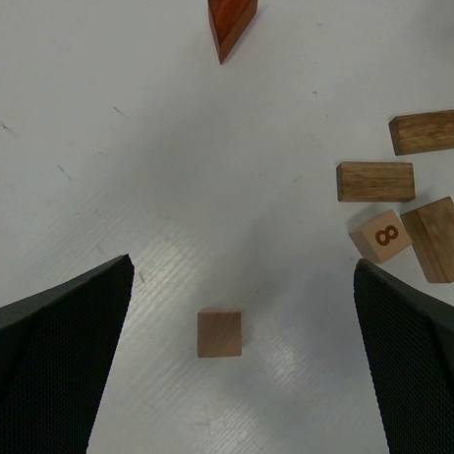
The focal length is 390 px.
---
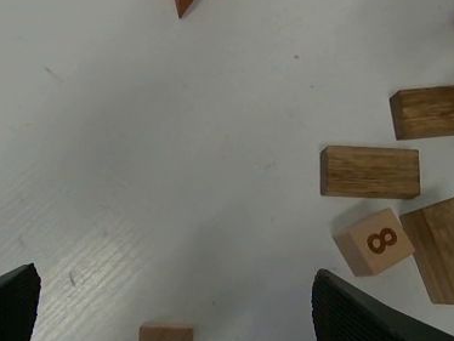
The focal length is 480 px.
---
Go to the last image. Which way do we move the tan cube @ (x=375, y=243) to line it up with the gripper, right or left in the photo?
left

